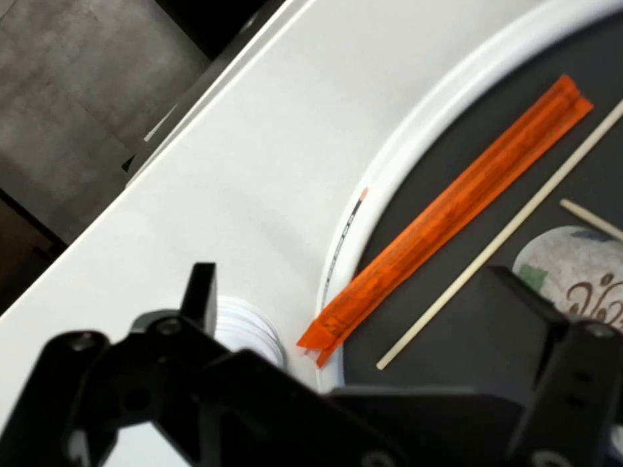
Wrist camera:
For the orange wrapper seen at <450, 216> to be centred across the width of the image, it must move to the left.
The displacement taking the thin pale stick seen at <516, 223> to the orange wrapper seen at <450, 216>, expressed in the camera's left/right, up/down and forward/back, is 4.1 cm to the left, 0.4 cm up and 0.8 cm back.
